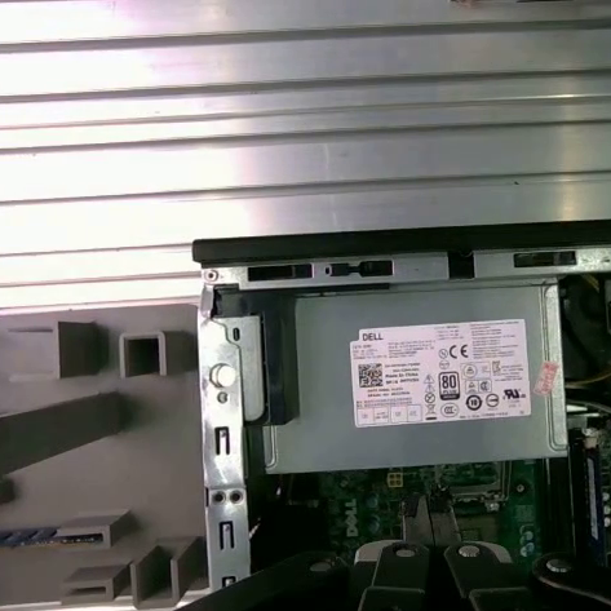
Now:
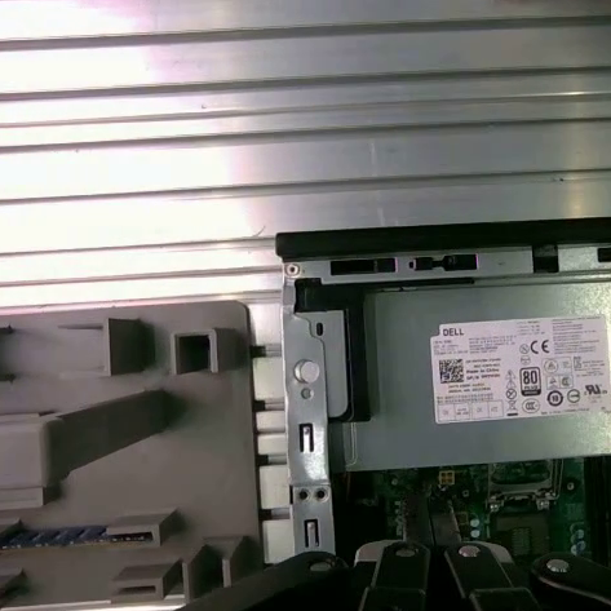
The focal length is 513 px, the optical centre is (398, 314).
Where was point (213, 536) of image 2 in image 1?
[166, 537]
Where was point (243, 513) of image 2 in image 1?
[196, 514]
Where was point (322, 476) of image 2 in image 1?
[237, 478]
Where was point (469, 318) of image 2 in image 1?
[388, 323]
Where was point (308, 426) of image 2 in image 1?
[224, 430]
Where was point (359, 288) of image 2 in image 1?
[276, 294]
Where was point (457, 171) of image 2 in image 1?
[411, 174]
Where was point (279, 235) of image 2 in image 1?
[196, 242]
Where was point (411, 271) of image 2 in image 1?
[327, 277]
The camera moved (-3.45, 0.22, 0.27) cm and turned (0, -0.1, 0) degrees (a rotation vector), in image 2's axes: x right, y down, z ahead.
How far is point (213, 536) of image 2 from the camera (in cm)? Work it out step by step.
Match in image 1: (166, 537)
Lens distortion: small
Without the rotation = (166, 537) rotated by (0, 0.1, 0) degrees = (167, 537)
Disparity in x = 167 − 213 = -46 px
Pixels from centre = 167 − 398 = -231 px
Depth = (focal length × move right − pixels from centre × move ahead) / disparity = (513 × (-3.45) − (-231) × 0.27) / (-46) = (-1769.85 − (-62.37)) / (-46) = -1707.48 / (-46) = 37.1 cm
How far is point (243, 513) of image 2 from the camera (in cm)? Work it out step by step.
Match in image 1: (196, 514)
Lens distortion: small
Without the rotation = (196, 514) rotated by (0, 0.1, 0) degrees = (197, 514)
Disparity in x = 197 − 243 = -46 px
Pixels from centre = 197 − 398 = -201 px
Depth = (focal length × move right − pixels from centre × move ahead) / disparity = (513 × (-3.45) − (-201) × 0.27) / (-46) = (-1769.85 − (-54.27)) / (-46) = -1715.58 / (-46) = 37.3 cm
